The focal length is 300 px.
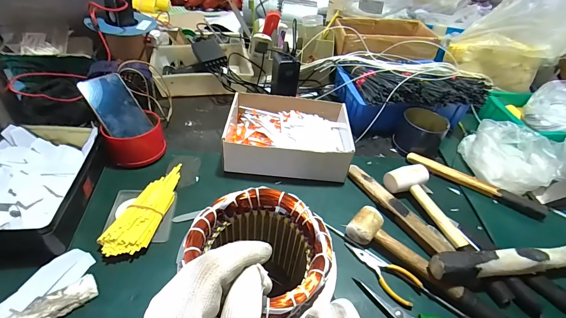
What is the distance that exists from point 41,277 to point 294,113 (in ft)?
1.685

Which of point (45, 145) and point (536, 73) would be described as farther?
point (536, 73)

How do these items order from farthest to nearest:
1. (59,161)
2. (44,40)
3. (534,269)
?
(44,40)
(59,161)
(534,269)

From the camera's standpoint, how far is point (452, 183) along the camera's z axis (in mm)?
623

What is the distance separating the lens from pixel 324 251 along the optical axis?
0.279 metres

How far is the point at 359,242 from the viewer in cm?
47.8

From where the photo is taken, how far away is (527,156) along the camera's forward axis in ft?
2.138

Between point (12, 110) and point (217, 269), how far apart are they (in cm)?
65.0

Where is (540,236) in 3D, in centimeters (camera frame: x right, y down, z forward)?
(49.5, 15.0, 58.0)

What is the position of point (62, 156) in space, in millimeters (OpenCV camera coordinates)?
(-393, -5, 538)

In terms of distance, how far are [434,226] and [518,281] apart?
0.440 feet

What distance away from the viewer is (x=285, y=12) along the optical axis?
2.947ft

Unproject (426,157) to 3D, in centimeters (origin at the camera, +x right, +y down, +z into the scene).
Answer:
(31.5, -0.4, 66.0)

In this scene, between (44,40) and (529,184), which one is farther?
(44,40)

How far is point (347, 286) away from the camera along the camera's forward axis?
44.4 cm

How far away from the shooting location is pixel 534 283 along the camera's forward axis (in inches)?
18.34

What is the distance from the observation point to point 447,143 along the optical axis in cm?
78.2

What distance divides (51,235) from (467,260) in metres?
0.572

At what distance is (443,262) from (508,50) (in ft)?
2.250

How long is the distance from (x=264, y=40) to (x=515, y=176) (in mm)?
620

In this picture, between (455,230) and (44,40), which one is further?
(44,40)

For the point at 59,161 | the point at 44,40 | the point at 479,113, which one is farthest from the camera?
the point at 479,113

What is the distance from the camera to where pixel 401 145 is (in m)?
0.689
